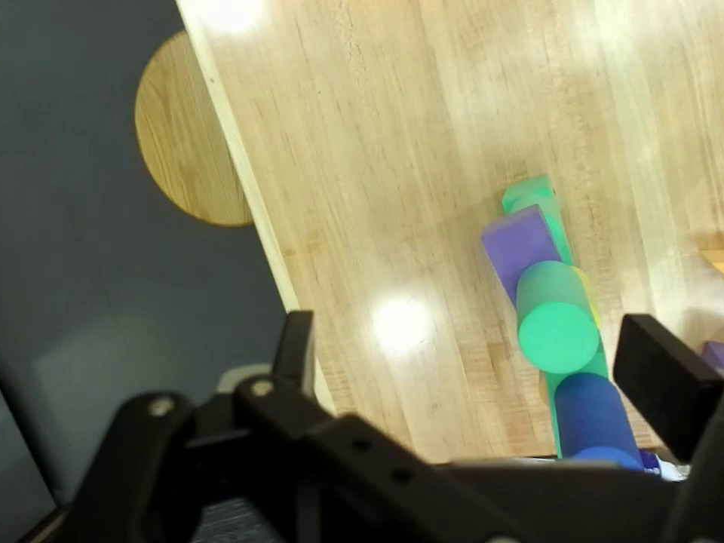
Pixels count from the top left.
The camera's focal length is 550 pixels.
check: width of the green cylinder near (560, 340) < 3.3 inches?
yes
